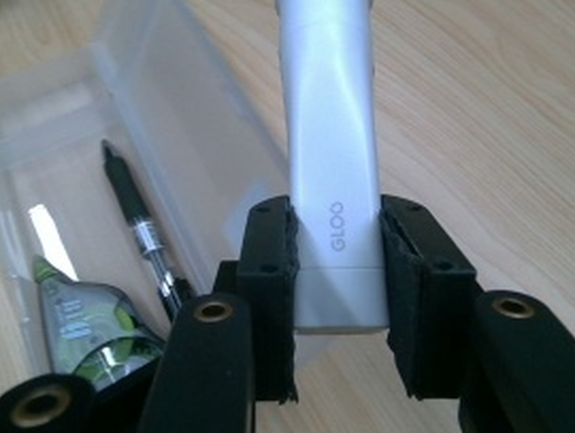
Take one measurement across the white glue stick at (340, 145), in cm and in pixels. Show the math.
Actual size ≈ 1.9 cm
Opposite edges: (291, 148), (376, 144)
Size in pixels = √((376 - 291)² + (148 - 144)²) = 85 px
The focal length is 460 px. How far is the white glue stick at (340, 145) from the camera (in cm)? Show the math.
Depth = focal length × actual size / size in pixels = 460 × 1.9 / 85 = 10.3 cm
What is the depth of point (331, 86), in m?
0.107
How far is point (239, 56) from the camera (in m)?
0.278
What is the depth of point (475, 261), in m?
0.216
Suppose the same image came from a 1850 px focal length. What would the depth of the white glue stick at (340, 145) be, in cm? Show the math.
Depth = focal length × actual size / size in pixels = 1850 × 1.9 / 85 = 41.4 cm
